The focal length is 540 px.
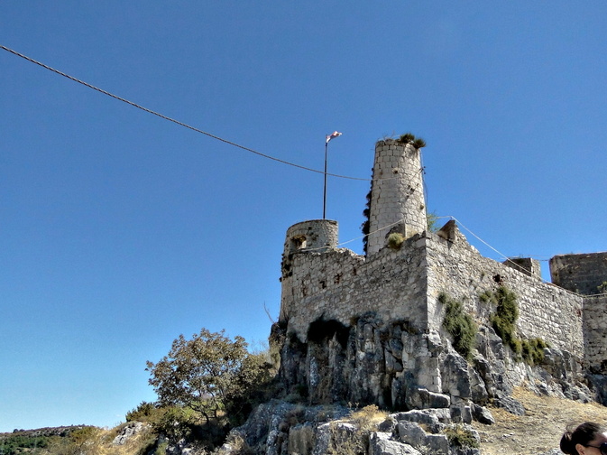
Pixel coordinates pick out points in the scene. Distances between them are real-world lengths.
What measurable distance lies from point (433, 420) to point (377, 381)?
3.00 m

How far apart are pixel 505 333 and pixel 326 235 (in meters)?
9.20

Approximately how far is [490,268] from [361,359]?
608 centimetres

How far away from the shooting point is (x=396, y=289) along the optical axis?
1790 cm

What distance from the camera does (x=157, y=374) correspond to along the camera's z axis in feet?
65.8

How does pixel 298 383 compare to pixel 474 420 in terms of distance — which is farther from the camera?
pixel 298 383

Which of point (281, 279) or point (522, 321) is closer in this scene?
point (522, 321)

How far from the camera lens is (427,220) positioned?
77.4 feet

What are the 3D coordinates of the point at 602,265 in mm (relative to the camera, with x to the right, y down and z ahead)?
(15384, 1979, 28652)

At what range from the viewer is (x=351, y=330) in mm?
18753

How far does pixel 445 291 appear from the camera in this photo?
17415 mm

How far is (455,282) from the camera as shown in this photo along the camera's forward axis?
59.0 ft

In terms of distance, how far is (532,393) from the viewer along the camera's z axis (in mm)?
17766

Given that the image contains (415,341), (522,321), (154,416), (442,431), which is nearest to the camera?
(442,431)

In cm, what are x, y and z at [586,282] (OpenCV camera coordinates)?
(1465, 283, 2881)

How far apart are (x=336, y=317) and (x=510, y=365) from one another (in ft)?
19.6

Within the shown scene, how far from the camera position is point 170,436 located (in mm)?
19583

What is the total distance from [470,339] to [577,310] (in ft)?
25.3

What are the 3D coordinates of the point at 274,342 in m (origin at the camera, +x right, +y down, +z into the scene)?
(-1.28, 5.08, 24.00)

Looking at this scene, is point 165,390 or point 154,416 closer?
point 165,390

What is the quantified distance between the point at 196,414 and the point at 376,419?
8727 mm

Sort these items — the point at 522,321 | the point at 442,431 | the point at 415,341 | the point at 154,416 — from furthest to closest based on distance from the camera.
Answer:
1. the point at 154,416
2. the point at 522,321
3. the point at 415,341
4. the point at 442,431

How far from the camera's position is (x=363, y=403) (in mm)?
16445
